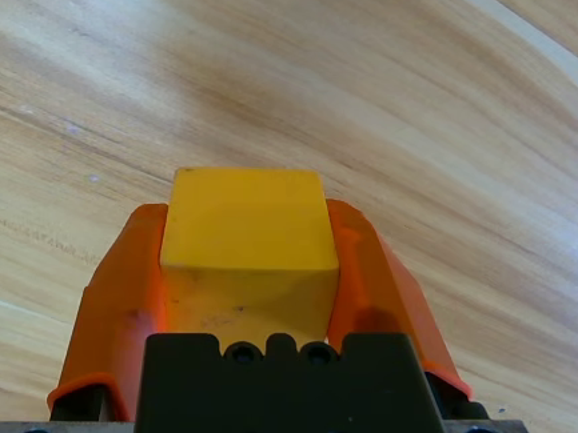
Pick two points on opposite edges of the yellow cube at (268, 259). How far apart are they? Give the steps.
Physical span ≈ 4.0 cm
Edge pixels: (160, 259), (337, 259)
Span in pixels = 337 − 160 = 177 px
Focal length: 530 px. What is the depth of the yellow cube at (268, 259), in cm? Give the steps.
Distance from the camera = focal length × physical span ÷ span in pixels = 530 × 4.0 ÷ 177 = 12.0 cm
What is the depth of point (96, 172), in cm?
21.6
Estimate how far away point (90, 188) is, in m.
0.22
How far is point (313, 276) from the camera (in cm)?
11.9
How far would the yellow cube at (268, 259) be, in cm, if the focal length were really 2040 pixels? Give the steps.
Distance from the camera = focal length × physical span ÷ span in pixels = 2040 × 4.0 ÷ 177 = 46.1 cm
